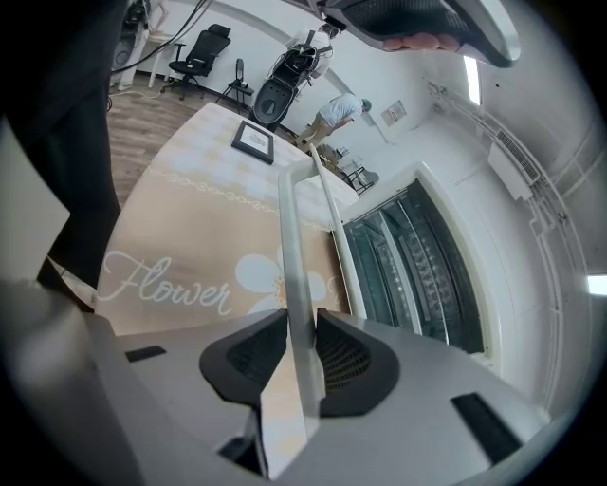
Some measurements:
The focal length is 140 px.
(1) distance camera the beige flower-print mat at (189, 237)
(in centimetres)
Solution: It's about 16.0 centimetres away.
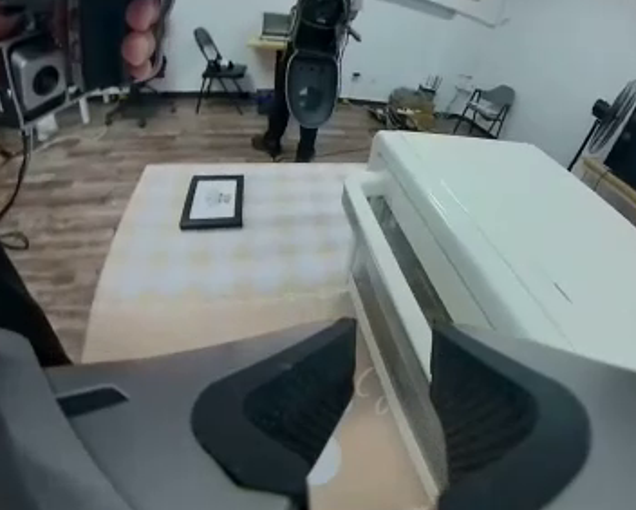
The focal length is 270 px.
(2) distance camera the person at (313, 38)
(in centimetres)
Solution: It's about 117.0 centimetres away.
